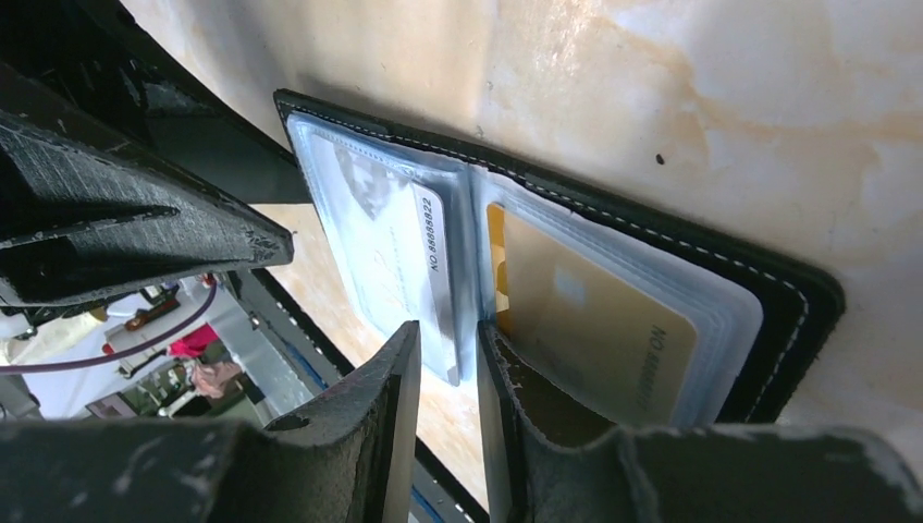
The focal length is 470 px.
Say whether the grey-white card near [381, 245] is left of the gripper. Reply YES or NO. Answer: YES
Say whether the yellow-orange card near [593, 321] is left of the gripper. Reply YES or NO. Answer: NO
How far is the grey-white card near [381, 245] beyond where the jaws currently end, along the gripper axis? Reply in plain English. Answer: Along the tool axis, the grey-white card near [381, 245] sits beyond the tool tip by 0.023 metres.
